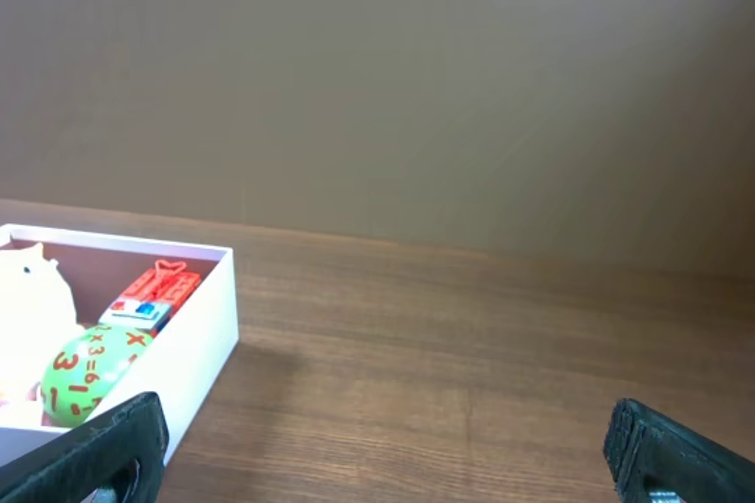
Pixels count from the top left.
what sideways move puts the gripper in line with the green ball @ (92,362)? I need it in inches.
left 6.5
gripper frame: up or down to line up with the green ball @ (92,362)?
down
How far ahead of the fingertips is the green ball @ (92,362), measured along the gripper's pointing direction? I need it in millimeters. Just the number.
125
